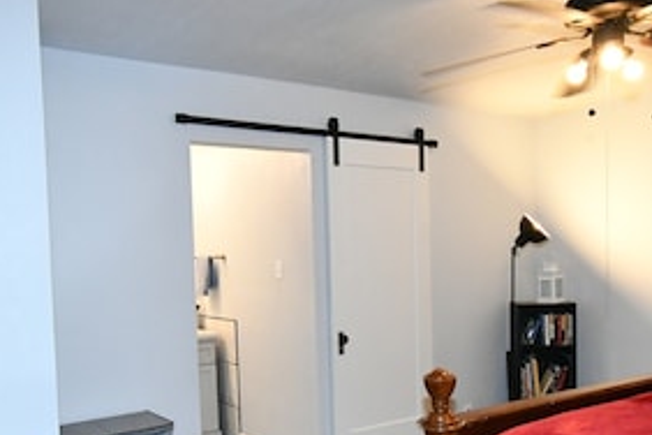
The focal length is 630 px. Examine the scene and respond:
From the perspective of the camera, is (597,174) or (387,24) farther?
(597,174)

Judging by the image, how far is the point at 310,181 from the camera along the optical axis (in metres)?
3.99

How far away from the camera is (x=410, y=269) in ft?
14.2

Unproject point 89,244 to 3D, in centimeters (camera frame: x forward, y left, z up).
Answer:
(318, 119, -15)

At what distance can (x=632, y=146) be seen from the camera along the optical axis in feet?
14.5

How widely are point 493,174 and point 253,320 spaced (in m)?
2.10

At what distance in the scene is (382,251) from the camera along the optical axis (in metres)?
4.18

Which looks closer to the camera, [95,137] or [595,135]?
[95,137]

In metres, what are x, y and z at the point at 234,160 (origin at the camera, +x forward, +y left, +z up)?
(4.64, 0.66, 0.38)

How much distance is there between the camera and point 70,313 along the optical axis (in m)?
3.09

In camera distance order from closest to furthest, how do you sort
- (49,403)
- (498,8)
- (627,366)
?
1. (49,403)
2. (498,8)
3. (627,366)

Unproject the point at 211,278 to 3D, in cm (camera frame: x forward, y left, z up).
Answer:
(498, 91, -51)

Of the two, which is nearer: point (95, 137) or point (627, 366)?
point (95, 137)

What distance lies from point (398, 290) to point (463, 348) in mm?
797

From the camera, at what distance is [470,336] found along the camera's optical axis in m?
4.66

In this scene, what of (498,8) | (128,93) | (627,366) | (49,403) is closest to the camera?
(49,403)

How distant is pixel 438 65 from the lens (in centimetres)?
368

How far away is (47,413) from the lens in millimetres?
2063

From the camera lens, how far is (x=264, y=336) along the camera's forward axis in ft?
14.4

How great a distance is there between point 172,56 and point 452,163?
2.16 metres

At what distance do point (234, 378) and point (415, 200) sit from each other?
1899 mm

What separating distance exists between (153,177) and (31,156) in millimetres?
1248

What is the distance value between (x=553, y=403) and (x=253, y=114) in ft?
7.47
